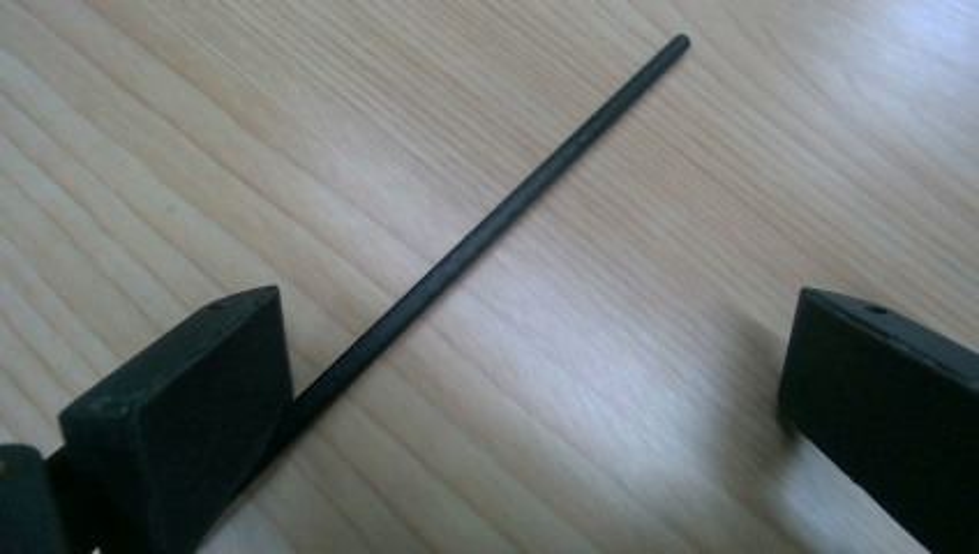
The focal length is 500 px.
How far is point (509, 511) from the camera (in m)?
0.087
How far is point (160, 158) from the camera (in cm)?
11.4
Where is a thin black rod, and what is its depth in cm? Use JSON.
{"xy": [354, 361], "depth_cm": 9.6}
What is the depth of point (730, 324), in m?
0.099
